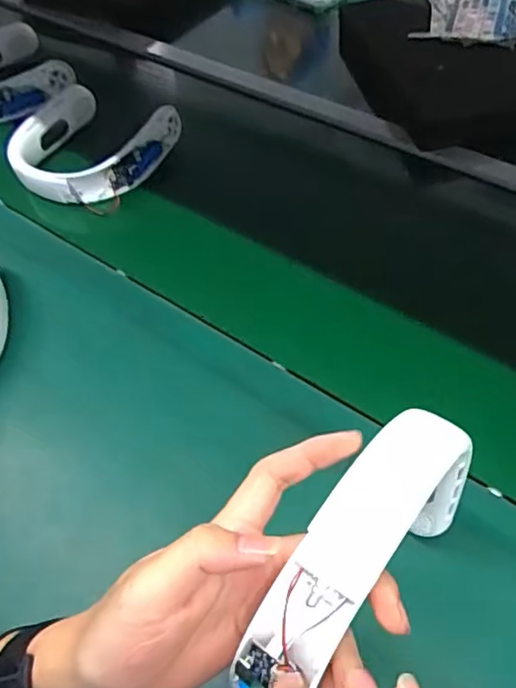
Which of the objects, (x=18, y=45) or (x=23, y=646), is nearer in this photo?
(x=23, y=646)

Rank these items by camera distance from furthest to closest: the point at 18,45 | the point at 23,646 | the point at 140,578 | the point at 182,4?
the point at 182,4 → the point at 18,45 → the point at 23,646 → the point at 140,578

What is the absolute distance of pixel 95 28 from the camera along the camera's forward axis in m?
1.245

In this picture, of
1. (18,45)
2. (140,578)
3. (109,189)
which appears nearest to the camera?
(140,578)

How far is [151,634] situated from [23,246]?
0.627 metres

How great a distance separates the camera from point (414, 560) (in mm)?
452

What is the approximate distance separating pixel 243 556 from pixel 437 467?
0.117m

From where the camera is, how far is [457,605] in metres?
0.426

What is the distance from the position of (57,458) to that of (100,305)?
18.6cm

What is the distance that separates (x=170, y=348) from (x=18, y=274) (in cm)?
23.7

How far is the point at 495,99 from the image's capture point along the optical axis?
0.888 metres

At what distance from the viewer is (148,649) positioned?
0.832 ft

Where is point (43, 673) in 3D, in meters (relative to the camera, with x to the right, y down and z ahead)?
(-0.105, 0.165, 0.289)

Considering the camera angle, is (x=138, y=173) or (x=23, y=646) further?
(x=138, y=173)

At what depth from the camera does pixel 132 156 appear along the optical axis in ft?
2.764

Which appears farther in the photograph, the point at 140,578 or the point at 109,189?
the point at 109,189

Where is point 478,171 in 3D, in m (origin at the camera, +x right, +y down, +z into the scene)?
(0.319, -0.245, 0.838)

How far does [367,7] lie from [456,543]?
1.016m

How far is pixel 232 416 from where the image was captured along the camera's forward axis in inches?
22.89

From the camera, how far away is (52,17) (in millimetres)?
1304

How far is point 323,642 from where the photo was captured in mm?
270

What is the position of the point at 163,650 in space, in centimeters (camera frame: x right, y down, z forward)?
(-4.3, 14.2, 26.3)

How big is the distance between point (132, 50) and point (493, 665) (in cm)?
121.8
